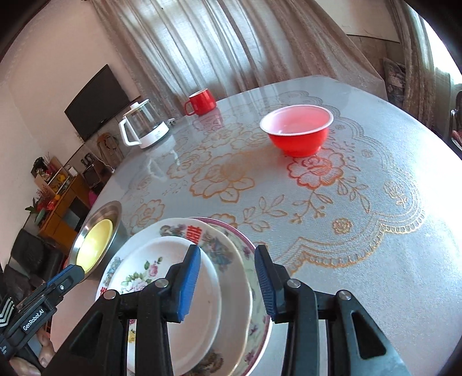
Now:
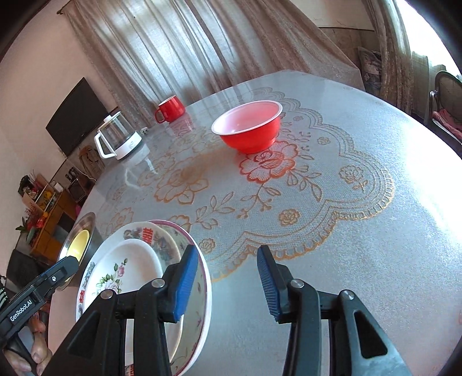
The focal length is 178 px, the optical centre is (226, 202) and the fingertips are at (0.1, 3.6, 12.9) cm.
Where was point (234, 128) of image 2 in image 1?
[281, 129]
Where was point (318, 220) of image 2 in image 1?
[368, 231]
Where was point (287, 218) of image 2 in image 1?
[340, 227]
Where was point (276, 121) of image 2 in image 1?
[326, 128]
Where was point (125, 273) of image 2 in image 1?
[159, 272]
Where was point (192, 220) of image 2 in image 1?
[238, 220]
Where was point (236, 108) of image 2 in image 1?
[282, 109]
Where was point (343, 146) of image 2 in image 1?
[384, 161]
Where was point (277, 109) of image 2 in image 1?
[327, 115]
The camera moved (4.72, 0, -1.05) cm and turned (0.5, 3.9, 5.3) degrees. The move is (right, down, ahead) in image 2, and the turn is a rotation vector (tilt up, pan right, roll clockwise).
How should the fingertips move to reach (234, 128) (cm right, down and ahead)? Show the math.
In image 1: (281, 129)
Lens distortion: too large to triangulate
Estimated depth: about 29.4 cm
Right of the camera: about 1.3 cm
Down from the camera: about -12.9 cm
From the fingertips = (right, down, depth) - fingertips = (1.3, -12.9, 29.4) - (0.1, 3.6, 12.9) = (1.2, -16.5, 16.5) cm
Between the fingers? no
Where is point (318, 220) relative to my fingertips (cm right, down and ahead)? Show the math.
In image 1: (368, 231)
Lens distortion: too large to triangulate
Estimated depth: about 15.7 cm
Right of the camera: about 9.0 cm
Down from the camera: about 1.8 cm
From the fingertips = (right, down, depth) - fingertips = (9.0, 1.8, 15.7) - (0.1, 3.6, 12.9) = (8.9, -1.8, 2.8) cm
Between the fingers? no
